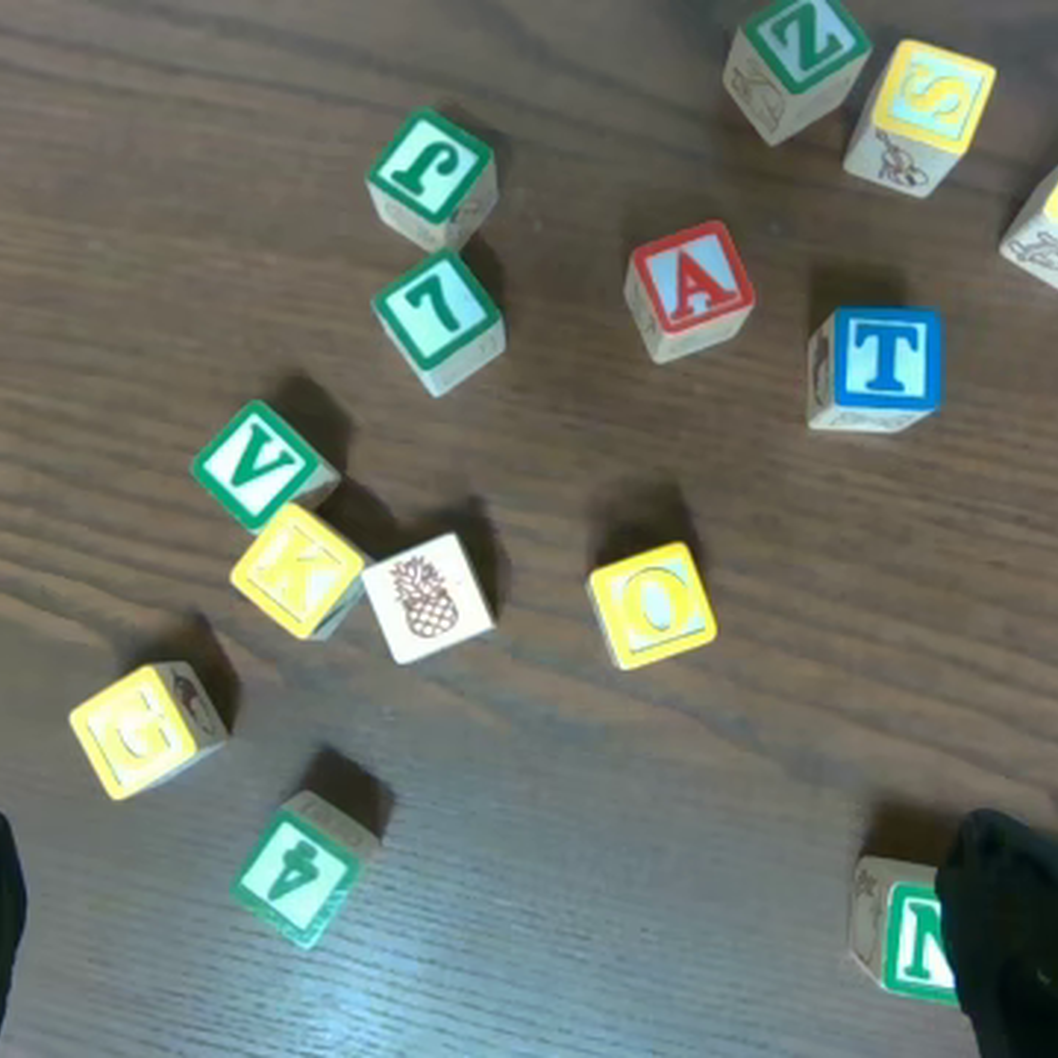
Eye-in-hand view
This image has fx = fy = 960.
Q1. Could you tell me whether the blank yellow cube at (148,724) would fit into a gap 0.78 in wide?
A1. No.

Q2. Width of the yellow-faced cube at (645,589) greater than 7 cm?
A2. No.

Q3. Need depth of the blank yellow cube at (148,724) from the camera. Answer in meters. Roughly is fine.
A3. I'd estimate 0.28 m.

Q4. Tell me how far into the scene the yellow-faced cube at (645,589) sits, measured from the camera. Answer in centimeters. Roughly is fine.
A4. About 27 cm from the camera.

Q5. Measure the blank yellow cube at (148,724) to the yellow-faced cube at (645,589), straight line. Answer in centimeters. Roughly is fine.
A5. Somewhere around 15 cm.

